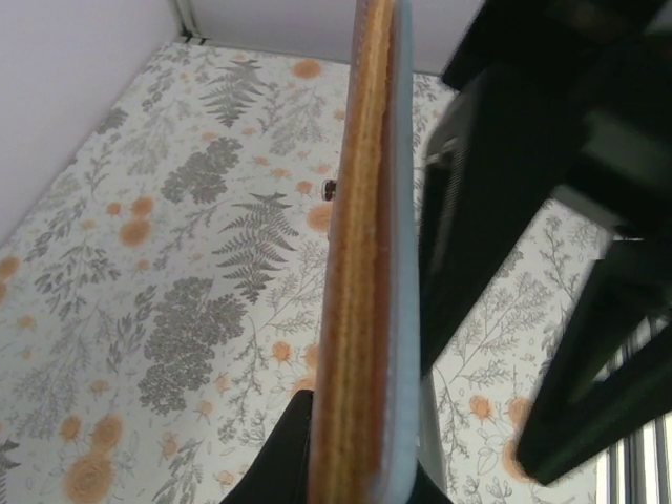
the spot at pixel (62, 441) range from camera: 43.8 cm
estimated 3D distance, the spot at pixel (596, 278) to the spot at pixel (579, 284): 40.2 cm
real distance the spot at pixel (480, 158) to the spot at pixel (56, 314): 55.5 cm
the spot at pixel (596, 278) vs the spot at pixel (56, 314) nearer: the spot at pixel (596, 278)
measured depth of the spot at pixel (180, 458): 42.4 cm
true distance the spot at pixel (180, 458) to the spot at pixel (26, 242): 35.3 cm
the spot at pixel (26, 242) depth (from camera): 56.8 cm
